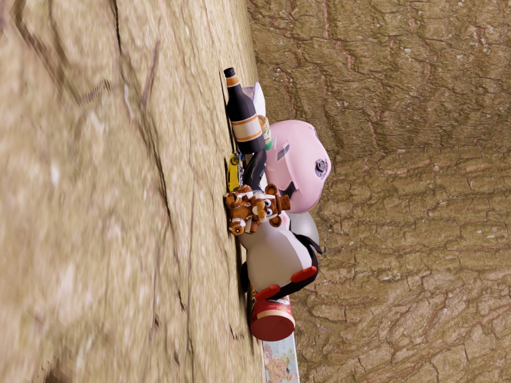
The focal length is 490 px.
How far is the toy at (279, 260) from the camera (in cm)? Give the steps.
Endpoints: (284, 211), (284, 296)
True size ~ 16.1 cm
Size in pixels = 296 - 211 = 85 px
Depth = focal length * true size / size in pixels = 490 * 16.1 / 85 = 92.8 cm
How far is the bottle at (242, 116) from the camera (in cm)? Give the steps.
Endpoints: (228, 68), (254, 153)
True size ~ 18.9 cm
Size in pixels = sqrt((254 - 228)**2 + (153 - 68)**2) = 89 px
Depth = focal length * true size / size in pixels = 490 * 18.9 / 89 = 104.1 cm
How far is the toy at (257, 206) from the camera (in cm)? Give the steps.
Endpoints: (224, 203), (290, 203)
True size ~ 11.3 cm
Size in pixels = 290 - 224 = 66 px
Depth = focal length * true size / size in pixels = 490 * 11.3 / 66 = 83.9 cm
